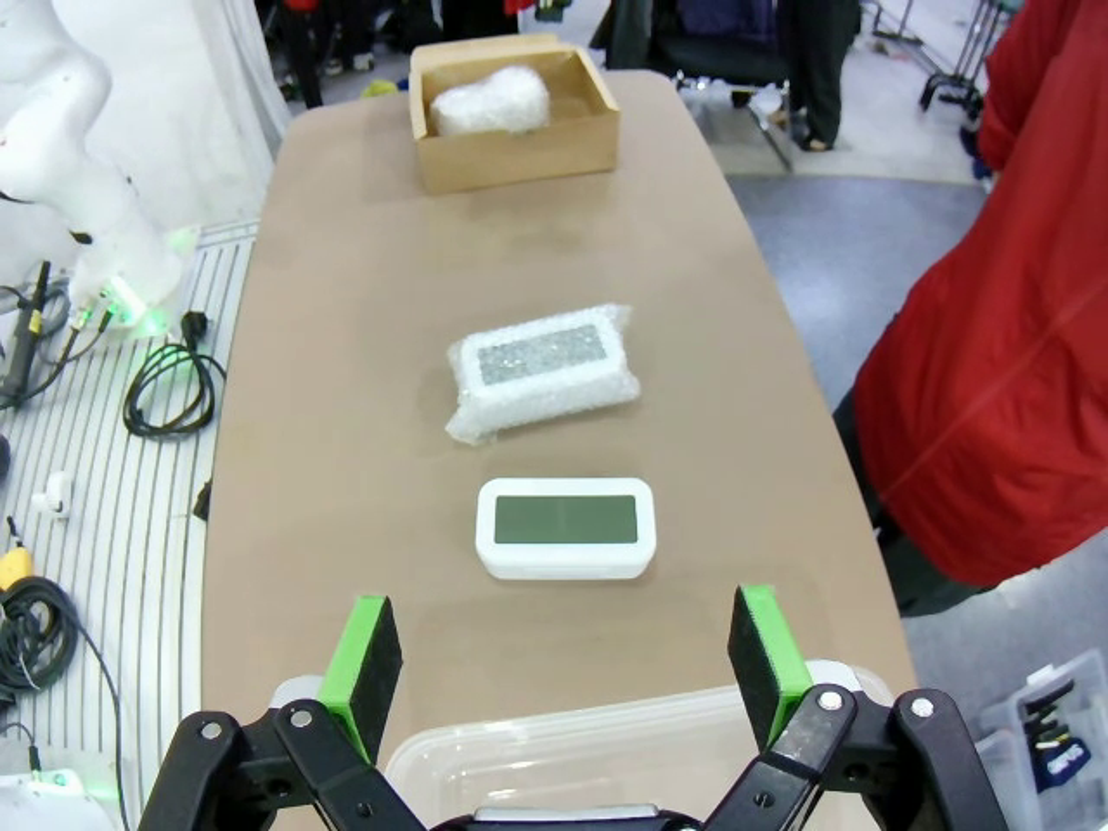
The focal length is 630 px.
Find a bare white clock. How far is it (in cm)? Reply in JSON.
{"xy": [568, 525], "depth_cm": 47.3}
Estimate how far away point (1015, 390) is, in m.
0.452
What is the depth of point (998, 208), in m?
0.444
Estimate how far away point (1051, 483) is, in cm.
44.8
